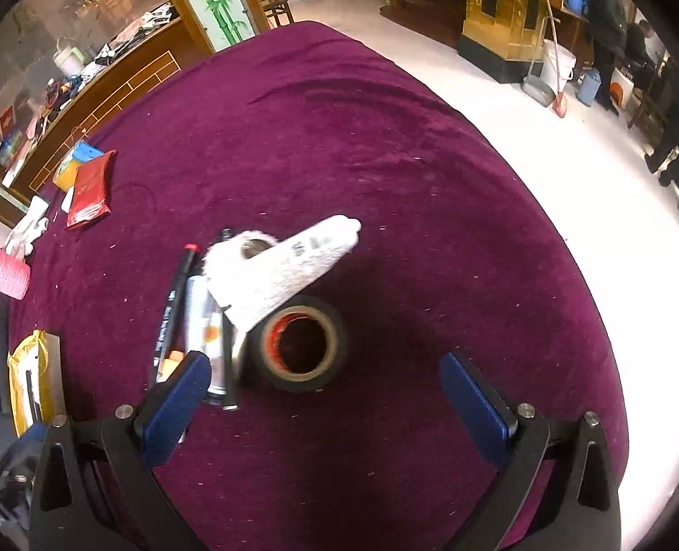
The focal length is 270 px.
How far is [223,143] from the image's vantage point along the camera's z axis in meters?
0.264

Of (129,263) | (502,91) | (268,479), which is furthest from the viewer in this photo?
(502,91)

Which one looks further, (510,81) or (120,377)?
(510,81)

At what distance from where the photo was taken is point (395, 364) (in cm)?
16.2

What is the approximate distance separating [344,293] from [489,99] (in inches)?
65.37

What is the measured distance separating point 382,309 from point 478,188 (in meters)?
0.125

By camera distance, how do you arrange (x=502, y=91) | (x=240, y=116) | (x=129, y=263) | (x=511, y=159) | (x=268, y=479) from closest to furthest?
(x=268, y=479) → (x=129, y=263) → (x=240, y=116) → (x=511, y=159) → (x=502, y=91)

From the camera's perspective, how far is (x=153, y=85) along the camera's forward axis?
68.6 centimetres

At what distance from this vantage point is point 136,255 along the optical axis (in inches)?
9.01

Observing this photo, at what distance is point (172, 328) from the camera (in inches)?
7.06

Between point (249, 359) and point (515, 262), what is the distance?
20.0 centimetres

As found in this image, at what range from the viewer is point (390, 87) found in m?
0.242

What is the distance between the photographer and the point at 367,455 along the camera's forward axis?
5.68 inches

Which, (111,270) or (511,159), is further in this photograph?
(511,159)

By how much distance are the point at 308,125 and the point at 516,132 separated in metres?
1.383

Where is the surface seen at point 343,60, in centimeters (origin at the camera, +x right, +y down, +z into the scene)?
(1.0, -29.1, 28.7)

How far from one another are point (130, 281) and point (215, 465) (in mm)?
194

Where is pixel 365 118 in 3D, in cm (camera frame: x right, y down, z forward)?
(2.8, -15.7, 24.1)

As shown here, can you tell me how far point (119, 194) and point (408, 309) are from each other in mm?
384

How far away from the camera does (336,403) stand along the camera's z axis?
159mm

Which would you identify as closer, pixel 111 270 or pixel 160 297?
pixel 160 297

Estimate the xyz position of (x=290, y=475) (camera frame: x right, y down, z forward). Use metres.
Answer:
(-0.030, 0.134, 0.145)

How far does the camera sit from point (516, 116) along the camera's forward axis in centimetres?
109.8
